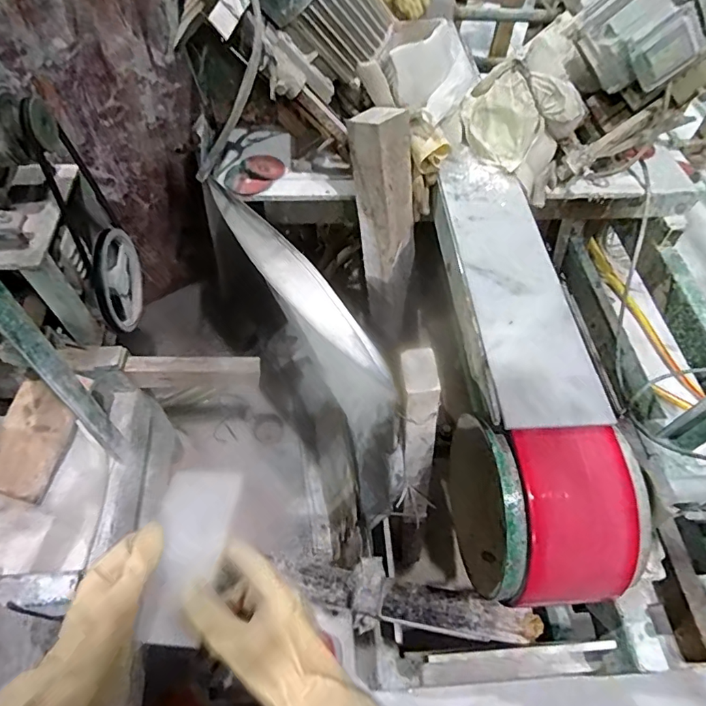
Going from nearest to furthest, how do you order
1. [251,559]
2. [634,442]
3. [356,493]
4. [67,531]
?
[251,559] < [67,531] < [634,442] < [356,493]

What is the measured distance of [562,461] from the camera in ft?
2.023

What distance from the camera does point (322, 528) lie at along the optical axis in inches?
50.46

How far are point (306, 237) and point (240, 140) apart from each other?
10.24 inches

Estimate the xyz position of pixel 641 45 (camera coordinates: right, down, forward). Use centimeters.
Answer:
(46.8, -49.9, 78.4)

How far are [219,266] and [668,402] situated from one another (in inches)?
60.88

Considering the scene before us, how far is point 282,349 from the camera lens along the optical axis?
4.811 ft

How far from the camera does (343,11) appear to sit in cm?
78.4

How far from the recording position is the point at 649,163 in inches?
42.61

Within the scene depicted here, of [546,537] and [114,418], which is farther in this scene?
[114,418]

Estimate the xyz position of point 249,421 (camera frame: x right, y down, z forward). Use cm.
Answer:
(-30.4, 20.0, 141.4)

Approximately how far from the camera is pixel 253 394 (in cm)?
144.4

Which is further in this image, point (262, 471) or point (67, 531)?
point (262, 471)

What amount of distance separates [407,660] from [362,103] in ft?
3.650

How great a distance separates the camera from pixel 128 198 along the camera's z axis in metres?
1.304

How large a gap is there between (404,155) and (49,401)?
32.04 inches

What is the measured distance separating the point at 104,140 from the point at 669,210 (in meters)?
1.384

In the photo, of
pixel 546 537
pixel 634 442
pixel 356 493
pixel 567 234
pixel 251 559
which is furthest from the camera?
pixel 567 234

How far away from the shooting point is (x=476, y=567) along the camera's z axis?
755mm

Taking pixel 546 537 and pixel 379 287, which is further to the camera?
pixel 379 287

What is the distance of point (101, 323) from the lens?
3.289 feet

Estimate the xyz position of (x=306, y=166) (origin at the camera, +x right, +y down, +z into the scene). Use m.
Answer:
(-0.098, -0.391, 1.013)

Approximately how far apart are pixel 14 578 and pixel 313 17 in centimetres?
100.4
